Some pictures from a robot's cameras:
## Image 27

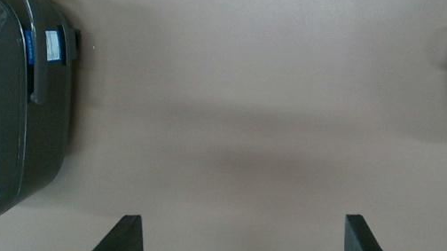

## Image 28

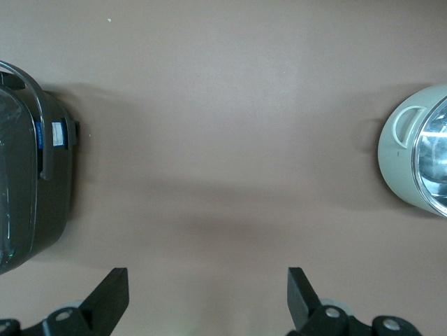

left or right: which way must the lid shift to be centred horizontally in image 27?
right
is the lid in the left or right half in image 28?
left
